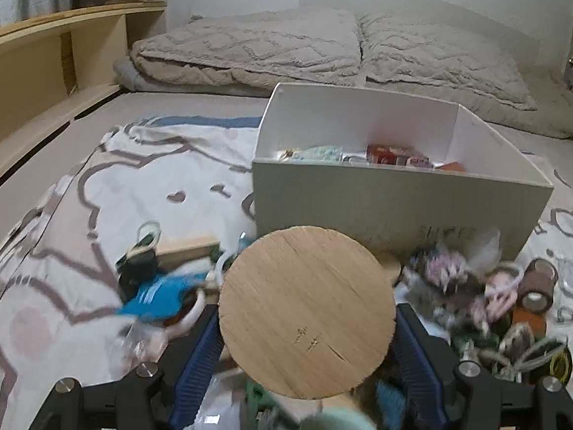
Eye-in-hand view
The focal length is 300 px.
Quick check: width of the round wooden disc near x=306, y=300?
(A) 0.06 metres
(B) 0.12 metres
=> (A)
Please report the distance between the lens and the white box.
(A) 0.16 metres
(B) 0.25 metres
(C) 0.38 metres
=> (B)
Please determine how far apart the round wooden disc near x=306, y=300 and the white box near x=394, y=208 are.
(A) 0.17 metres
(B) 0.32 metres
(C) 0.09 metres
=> (A)
